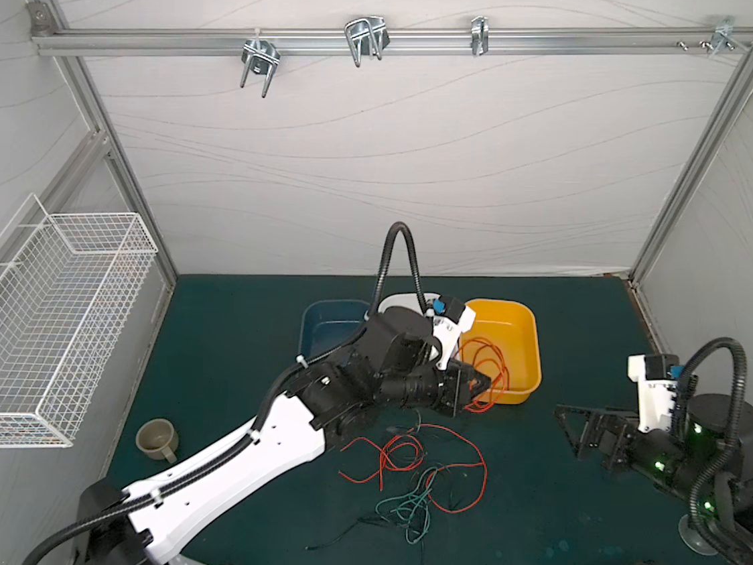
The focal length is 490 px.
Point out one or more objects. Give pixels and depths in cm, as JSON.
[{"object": "small metal hook clamp", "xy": [480, 41], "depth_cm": 79.5}, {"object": "beige mug", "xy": [156, 438], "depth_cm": 93.0}, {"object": "metal crossbar rail", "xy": [44, 39], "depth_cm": 77.8}, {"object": "right metal bolt bracket", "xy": [724, 36], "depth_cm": 78.1}, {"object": "tangled black cables", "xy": [377, 516], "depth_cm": 85.5}, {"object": "green cable", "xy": [413, 509], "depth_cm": 83.5}]
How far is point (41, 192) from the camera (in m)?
0.805
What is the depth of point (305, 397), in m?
0.511
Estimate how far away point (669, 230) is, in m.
1.133
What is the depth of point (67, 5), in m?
0.802
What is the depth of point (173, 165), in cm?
101.4
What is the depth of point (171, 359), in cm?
107.8
